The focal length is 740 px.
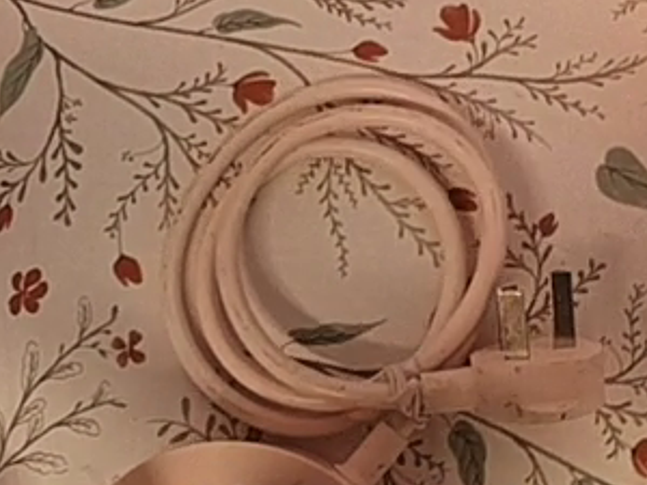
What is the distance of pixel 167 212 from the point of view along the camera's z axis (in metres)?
0.24

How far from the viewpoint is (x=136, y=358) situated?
22.9 cm

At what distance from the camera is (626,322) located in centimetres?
20.9

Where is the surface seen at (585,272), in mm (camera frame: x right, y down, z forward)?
(80, 8, 215)

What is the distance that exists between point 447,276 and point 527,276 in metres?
0.03

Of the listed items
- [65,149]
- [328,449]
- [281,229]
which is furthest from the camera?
[65,149]

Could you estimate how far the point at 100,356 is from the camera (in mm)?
231

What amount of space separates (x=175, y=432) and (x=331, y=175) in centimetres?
9.5

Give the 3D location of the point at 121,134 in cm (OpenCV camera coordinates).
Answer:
(-7.1, -3.9, 25.3)

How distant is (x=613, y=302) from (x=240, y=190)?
0.402 feet

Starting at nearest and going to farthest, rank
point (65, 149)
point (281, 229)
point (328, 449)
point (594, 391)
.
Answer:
point (594, 391)
point (328, 449)
point (281, 229)
point (65, 149)

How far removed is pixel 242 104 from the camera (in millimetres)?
249

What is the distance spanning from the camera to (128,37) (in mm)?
265

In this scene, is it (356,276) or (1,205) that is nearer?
(356,276)

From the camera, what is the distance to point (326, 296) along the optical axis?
0.23m

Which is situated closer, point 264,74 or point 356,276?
point 356,276

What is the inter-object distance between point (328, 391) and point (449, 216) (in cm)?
6.5

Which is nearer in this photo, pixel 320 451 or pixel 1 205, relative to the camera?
pixel 320 451

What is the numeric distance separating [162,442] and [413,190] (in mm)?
111

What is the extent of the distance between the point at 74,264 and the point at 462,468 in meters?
0.14

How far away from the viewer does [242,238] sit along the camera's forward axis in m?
0.23

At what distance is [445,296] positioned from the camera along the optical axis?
0.22 m

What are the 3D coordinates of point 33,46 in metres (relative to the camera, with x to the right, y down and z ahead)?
(-0.114, -0.080, 0.272)
